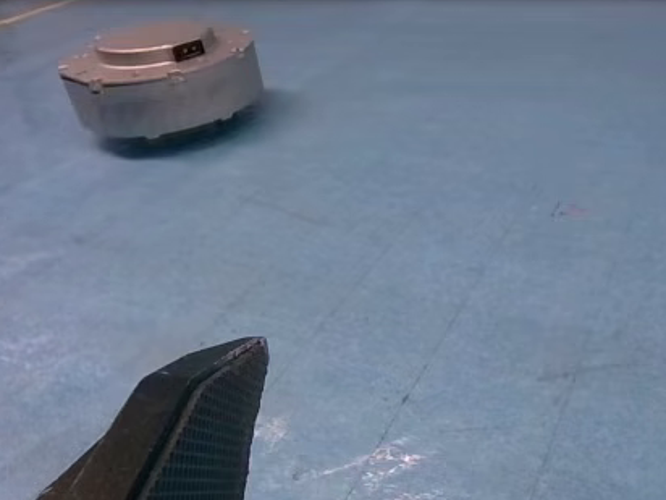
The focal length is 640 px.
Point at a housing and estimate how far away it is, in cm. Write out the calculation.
Pixel: (162, 78)
Edge pixels: (72, 100), (255, 54)
Size in pixels = sqrt((255 - 72)^2 + (100 - 54)^2) = 189 px
Physical size ≈ 9.0 cm
Depth = focal length * physical size / size in pixels = 640 * 9.0 / 189 = 30.5 cm
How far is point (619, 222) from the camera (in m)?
0.223
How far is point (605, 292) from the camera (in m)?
0.194
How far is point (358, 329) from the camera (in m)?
0.191
